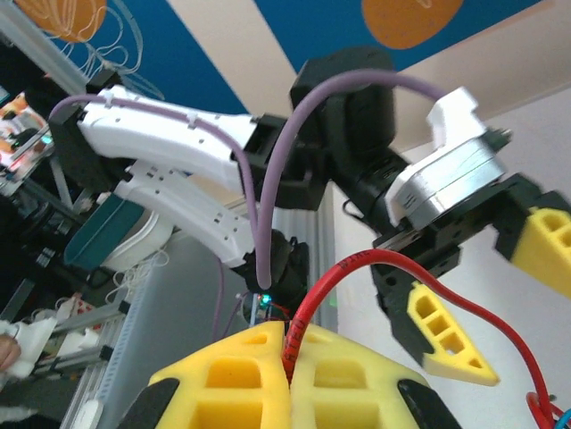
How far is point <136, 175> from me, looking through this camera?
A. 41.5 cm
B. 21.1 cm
A.
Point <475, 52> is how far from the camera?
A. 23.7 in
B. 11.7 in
A.
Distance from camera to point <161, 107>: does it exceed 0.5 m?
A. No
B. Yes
A.
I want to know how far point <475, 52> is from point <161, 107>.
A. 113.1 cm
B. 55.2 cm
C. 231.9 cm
B.
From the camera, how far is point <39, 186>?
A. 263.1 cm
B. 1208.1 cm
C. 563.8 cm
A.
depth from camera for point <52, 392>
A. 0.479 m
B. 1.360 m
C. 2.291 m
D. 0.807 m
D.
